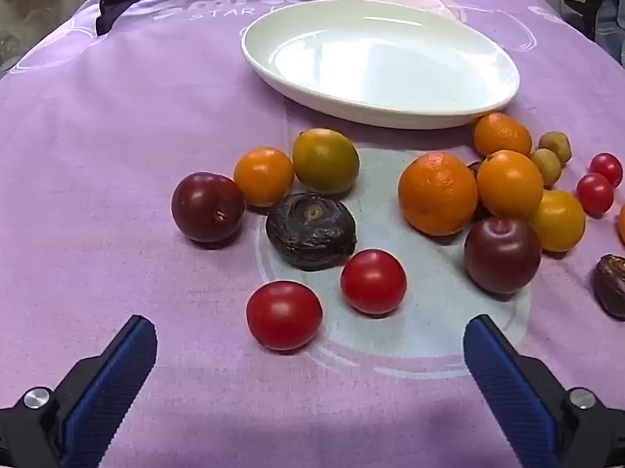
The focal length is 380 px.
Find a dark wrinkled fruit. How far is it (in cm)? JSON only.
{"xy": [309, 228], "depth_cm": 18.7}
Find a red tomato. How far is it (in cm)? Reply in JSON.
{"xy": [373, 277], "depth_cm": 16.4}
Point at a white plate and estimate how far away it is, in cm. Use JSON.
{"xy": [373, 63], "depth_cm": 33.5}
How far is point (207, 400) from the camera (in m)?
0.148
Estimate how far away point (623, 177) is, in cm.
23.6
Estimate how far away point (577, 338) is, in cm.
15.7
